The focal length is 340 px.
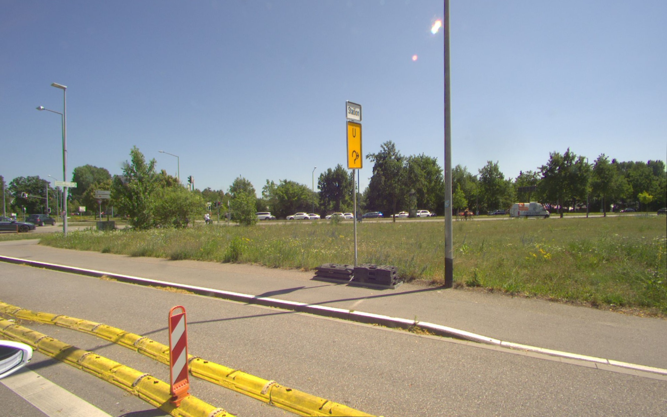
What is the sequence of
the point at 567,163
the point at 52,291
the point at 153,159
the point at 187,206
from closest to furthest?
the point at 52,291 → the point at 153,159 → the point at 187,206 → the point at 567,163

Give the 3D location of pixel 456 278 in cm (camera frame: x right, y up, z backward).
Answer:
(246, -122, -683)

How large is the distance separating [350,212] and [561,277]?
7088 centimetres

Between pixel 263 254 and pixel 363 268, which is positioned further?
pixel 263 254

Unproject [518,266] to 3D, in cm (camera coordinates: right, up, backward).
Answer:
(429, -115, -790)

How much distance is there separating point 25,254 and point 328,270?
12888 mm

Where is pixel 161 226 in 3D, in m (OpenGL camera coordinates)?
(-12.82, -0.80, -25.40)

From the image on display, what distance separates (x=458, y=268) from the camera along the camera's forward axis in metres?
7.89

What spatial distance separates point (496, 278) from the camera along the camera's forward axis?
21.7 feet

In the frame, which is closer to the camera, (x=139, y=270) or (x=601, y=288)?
(x=601, y=288)

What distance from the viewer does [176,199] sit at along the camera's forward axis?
25.9 metres

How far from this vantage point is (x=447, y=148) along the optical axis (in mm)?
6417

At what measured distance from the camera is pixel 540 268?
7144 millimetres

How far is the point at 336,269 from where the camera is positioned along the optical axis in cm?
711

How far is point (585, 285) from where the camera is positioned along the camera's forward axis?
609cm

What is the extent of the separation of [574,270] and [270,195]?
66.5 m

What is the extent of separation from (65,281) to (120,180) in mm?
18524

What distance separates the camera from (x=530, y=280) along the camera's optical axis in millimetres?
6699

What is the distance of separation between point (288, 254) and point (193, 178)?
38.9 metres

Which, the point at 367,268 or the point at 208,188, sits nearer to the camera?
the point at 367,268

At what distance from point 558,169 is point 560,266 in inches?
2233

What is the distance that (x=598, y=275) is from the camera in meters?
6.93

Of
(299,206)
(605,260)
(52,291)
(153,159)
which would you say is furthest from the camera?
(299,206)
